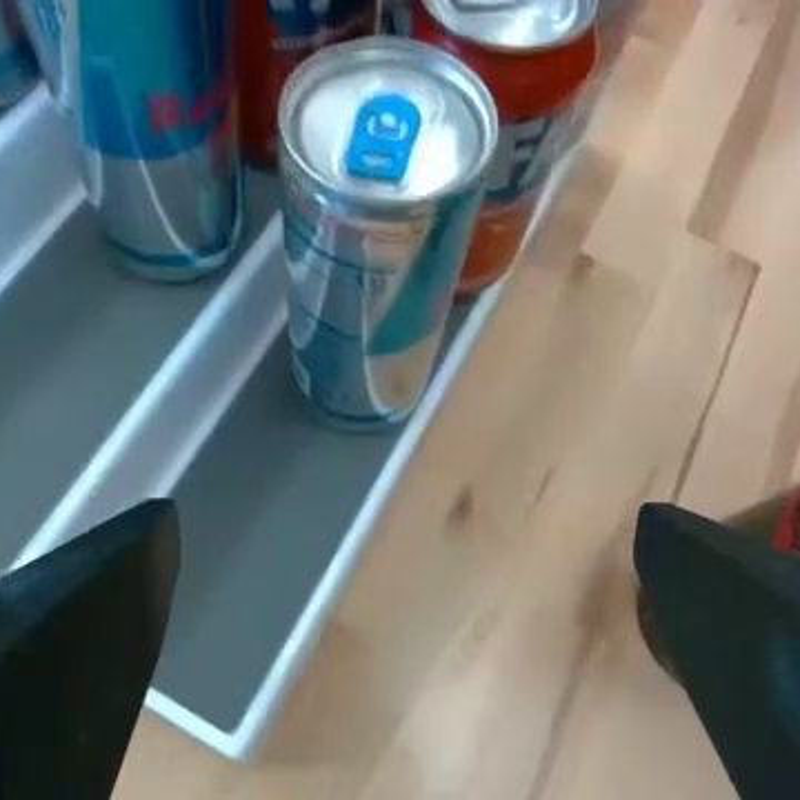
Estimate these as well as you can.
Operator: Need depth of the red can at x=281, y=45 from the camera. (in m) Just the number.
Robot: 0.226
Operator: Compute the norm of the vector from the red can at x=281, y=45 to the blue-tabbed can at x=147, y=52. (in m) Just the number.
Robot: 0.071
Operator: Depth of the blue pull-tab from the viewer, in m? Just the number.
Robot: 0.168
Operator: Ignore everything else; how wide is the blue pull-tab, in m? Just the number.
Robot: 0.013
